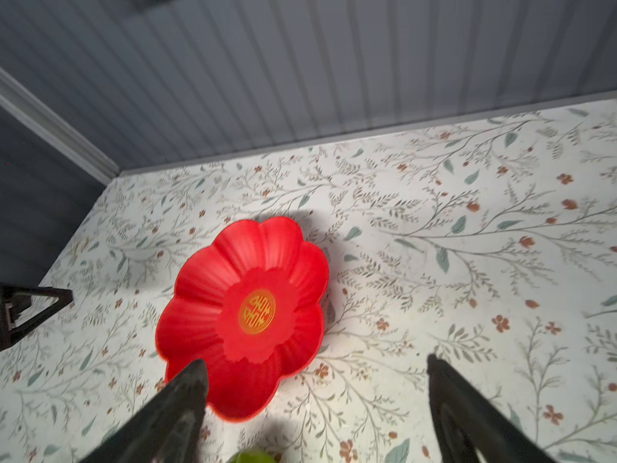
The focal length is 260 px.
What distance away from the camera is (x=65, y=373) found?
0.459m

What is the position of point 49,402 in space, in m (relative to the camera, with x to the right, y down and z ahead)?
(-0.412, 0.256, 0.439)

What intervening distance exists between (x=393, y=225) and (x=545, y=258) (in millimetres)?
181

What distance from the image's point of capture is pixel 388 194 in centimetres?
41.5

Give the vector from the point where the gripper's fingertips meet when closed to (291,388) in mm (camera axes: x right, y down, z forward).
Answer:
(-23, 130, 226)

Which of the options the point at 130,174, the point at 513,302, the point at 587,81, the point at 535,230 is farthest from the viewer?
the point at 130,174

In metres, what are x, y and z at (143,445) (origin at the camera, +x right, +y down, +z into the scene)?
(-0.038, 0.047, 0.063)

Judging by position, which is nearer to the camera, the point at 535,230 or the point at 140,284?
the point at 535,230

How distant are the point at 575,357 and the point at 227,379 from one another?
377mm

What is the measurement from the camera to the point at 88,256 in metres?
0.611

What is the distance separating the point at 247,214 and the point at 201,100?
264 millimetres

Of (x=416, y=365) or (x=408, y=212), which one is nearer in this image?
(x=416, y=365)

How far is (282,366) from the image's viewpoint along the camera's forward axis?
311 millimetres

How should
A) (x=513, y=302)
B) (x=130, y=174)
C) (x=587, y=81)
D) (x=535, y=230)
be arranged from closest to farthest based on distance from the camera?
(x=513, y=302) → (x=535, y=230) → (x=587, y=81) → (x=130, y=174)

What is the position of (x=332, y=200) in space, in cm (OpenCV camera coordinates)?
(4.1, -5.0, 44.9)

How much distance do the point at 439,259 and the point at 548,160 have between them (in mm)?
210

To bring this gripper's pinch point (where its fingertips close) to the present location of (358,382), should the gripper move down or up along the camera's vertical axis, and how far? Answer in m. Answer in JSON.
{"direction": "down", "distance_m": 0.113}

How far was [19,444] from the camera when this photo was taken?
16.51 inches

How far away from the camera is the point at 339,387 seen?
0.995 ft

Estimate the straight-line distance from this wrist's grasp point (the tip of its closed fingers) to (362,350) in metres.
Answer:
0.244

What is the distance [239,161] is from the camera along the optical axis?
0.601 m

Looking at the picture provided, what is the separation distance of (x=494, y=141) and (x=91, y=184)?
3.261 feet

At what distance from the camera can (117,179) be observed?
0.754m

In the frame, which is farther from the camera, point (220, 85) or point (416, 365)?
point (220, 85)

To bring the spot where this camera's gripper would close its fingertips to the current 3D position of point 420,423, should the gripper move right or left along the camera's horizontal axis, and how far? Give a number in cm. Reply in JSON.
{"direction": "right", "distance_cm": 11.1}

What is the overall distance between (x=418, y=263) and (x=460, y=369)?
12.1 cm

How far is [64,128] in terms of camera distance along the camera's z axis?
697mm
